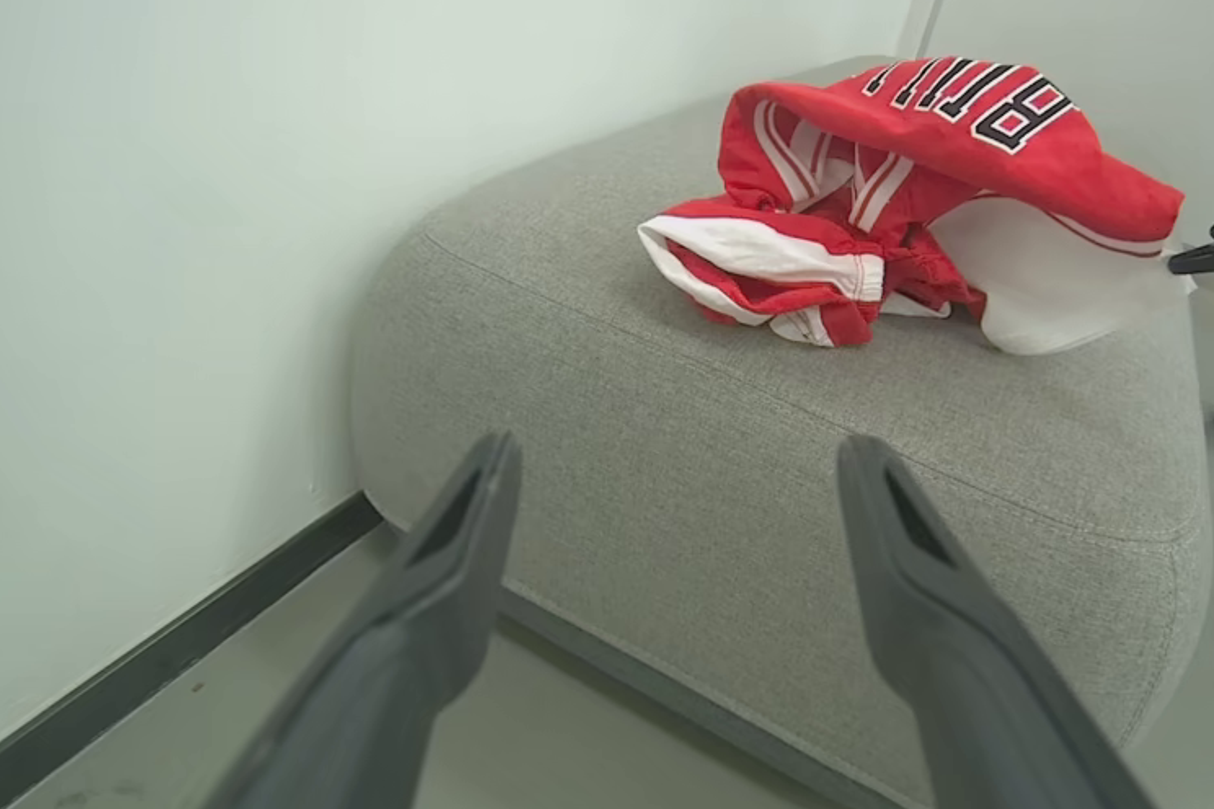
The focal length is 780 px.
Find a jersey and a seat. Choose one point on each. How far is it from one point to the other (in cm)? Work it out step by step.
Jersey: at (989, 137), depth ≈ 39.4 cm
Seat: at (774, 509), depth ≈ 45.1 cm
Difference across the image ≈ 22.0 cm
Depth difference = 45.1 − 39.4 = 5.7 cm
Distance = √(difference across the image² + depth difference²) = √(22.0² + 5.7²) = 22.7 cm
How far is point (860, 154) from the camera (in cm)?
44.0
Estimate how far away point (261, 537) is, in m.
0.614
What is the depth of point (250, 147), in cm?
45.7
